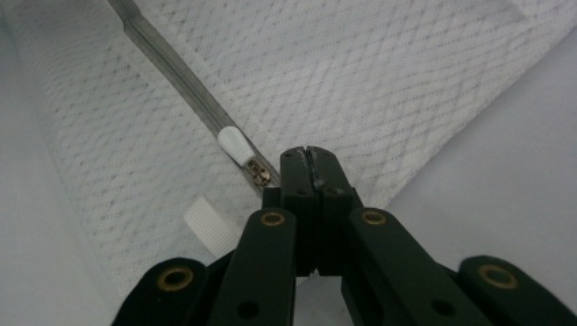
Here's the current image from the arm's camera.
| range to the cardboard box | Not visible. |
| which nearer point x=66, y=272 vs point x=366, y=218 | Point x=366, y=218. |
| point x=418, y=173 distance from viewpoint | 4.4 in. |
